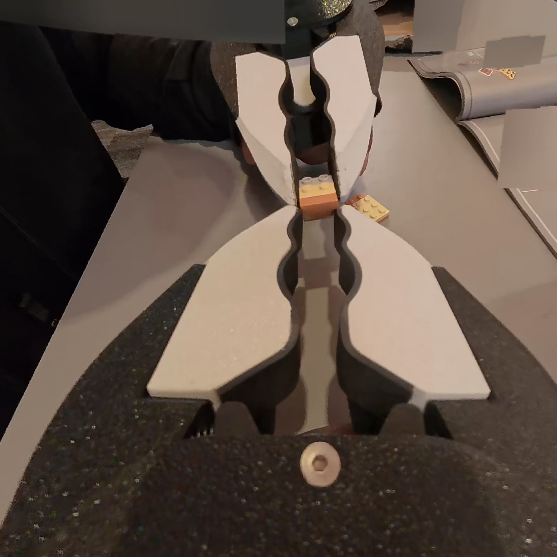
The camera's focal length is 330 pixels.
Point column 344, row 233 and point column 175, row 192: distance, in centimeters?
That's roughly 22.8 cm.
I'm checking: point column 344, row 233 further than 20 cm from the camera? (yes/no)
no
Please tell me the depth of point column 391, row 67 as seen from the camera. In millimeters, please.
Somewhere near 365 mm.
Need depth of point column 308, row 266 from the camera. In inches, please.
Roughly 8.9 in from the viewpoint.
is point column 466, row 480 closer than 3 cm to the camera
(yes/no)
no
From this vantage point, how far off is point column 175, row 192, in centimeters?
29.9 cm, roughly.
